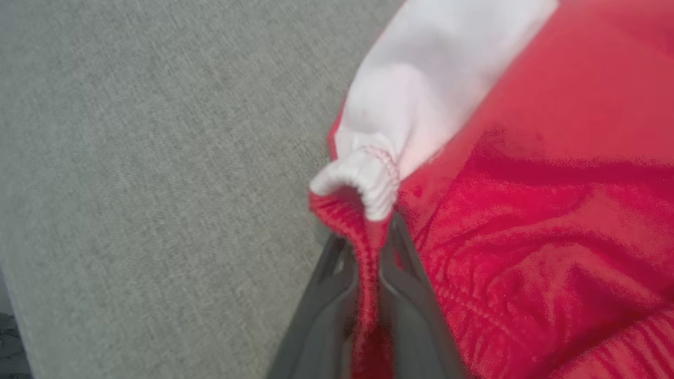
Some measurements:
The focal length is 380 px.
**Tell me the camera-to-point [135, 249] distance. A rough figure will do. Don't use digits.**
thirteen centimetres

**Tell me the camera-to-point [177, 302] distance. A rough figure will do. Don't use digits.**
twelve centimetres

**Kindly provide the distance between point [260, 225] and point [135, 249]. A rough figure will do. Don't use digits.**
four centimetres

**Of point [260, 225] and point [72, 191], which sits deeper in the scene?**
point [72, 191]

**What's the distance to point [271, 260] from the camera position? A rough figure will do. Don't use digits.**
eleven centimetres

